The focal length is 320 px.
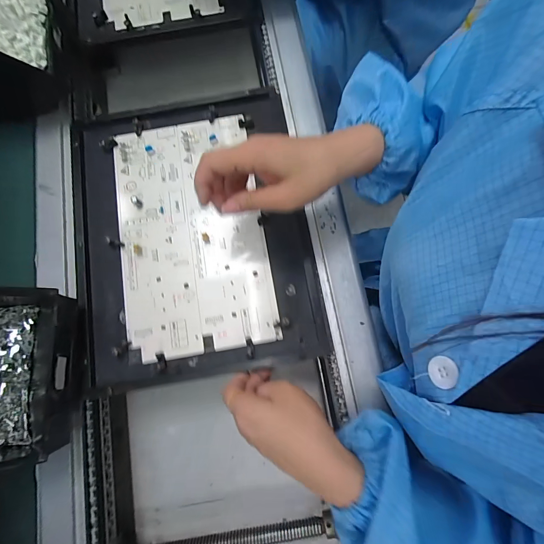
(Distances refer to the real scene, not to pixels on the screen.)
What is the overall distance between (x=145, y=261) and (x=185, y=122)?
200mm

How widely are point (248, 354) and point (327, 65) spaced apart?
0.605 meters

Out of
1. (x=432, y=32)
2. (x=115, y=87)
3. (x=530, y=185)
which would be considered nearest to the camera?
(x=530, y=185)

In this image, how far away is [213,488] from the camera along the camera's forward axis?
425mm

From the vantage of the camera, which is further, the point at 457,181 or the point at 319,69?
the point at 319,69

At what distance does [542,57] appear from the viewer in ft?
0.585

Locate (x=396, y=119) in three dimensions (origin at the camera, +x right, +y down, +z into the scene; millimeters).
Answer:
(106, -130, 273)

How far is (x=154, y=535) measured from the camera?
1.335ft

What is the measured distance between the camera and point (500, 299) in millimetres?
168

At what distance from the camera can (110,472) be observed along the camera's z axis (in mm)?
366

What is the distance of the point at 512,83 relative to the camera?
190mm

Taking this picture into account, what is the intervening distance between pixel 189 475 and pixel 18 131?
0.504m

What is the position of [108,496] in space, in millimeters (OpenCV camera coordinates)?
(-183, 251, 359)

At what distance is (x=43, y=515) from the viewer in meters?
0.299

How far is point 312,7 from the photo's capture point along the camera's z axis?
0.646 metres

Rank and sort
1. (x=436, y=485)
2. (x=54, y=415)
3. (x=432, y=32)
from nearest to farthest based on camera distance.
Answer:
(x=436, y=485), (x=54, y=415), (x=432, y=32)

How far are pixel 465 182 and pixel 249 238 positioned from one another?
0.769 feet

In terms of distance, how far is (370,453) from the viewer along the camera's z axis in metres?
0.260

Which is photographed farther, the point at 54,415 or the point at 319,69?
the point at 319,69

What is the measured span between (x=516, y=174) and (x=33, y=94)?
1.630 ft

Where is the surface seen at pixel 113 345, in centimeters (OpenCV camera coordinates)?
(-18.0, 8.3, 36.4)

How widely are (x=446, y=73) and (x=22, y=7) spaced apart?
1.556 feet

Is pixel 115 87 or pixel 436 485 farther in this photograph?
pixel 115 87
